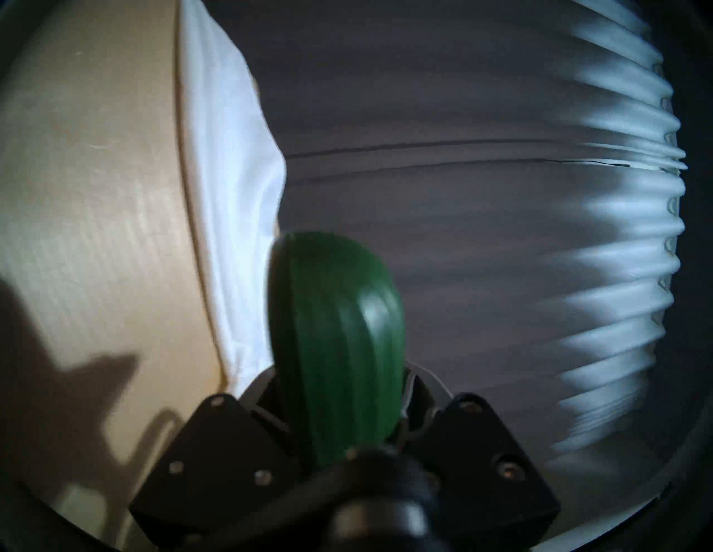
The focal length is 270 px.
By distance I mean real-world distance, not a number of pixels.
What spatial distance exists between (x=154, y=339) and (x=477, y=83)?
116.7 centimetres

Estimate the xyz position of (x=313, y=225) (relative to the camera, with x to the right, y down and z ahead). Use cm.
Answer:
(-14.8, -18.5, 102.4)

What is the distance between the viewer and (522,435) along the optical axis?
1.40m

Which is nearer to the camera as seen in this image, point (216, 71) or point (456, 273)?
point (216, 71)

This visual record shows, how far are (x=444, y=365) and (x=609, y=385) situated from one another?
1.21 m

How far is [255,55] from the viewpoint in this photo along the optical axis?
2.639ft

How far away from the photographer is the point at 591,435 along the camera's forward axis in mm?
1510

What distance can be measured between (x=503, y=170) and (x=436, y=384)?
1150 millimetres

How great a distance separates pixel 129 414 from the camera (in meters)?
0.11

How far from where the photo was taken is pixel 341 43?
812 mm

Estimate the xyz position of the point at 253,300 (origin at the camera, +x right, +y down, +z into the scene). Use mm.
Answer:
(-95, 25, 257)

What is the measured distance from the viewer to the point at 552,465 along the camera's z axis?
1527mm

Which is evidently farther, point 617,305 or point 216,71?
point 617,305

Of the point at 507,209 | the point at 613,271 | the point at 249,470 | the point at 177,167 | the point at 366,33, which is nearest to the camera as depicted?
the point at 249,470

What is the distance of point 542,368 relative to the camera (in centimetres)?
127.9

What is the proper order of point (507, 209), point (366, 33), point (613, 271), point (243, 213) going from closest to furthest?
point (243, 213)
point (366, 33)
point (507, 209)
point (613, 271)

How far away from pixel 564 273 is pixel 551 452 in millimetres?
1283

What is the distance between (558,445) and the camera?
148.3 centimetres

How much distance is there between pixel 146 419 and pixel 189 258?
108 millimetres

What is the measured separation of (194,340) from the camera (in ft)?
0.59

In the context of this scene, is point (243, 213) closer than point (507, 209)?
Yes

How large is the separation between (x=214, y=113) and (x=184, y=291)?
13.9 centimetres

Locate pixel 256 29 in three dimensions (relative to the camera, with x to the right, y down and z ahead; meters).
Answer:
(-0.325, -0.833, 0.774)
